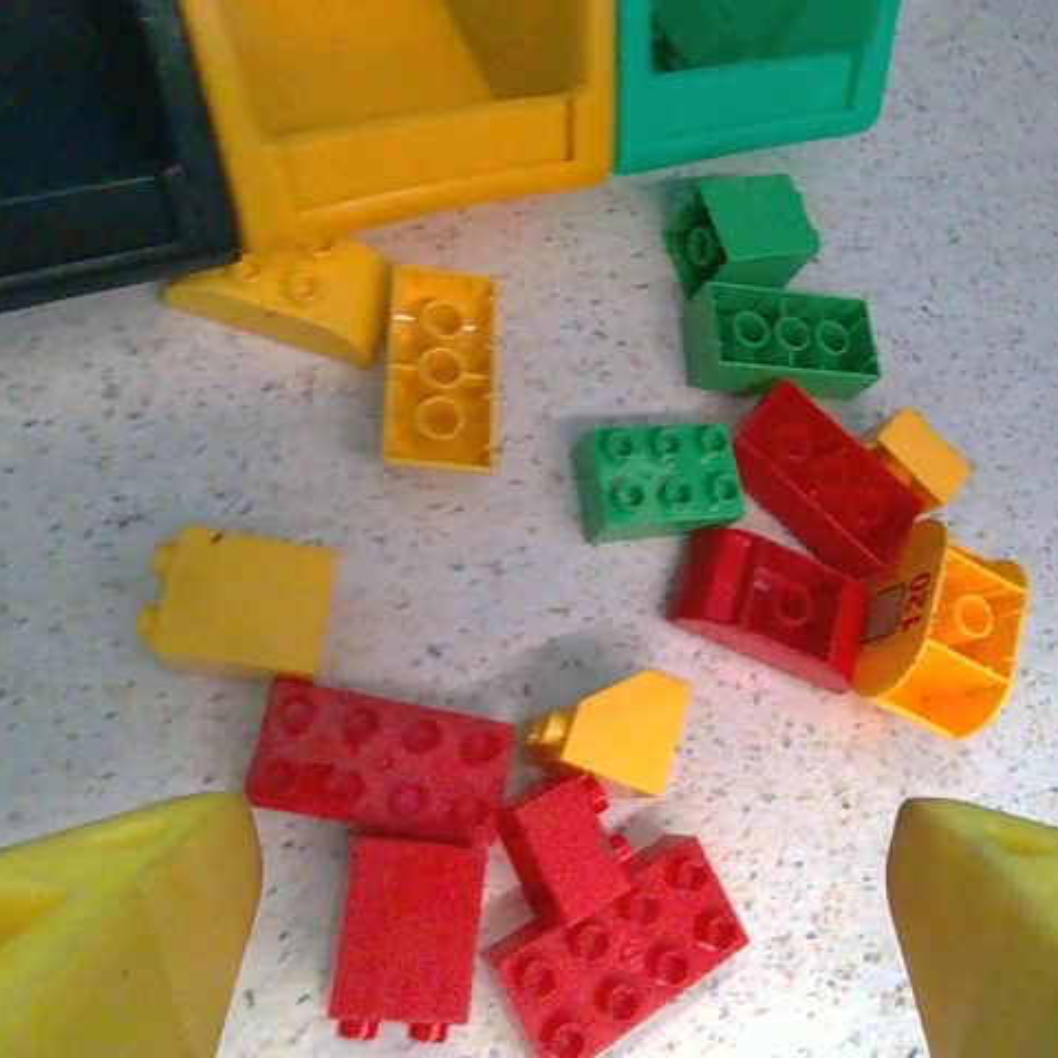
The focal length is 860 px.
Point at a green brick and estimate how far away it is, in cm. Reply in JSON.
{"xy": [651, 479], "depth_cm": 26.3}
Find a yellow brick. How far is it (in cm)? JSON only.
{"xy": [243, 607], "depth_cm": 20.6}
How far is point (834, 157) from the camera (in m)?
0.357
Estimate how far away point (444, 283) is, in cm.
26.0
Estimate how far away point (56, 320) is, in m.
0.245
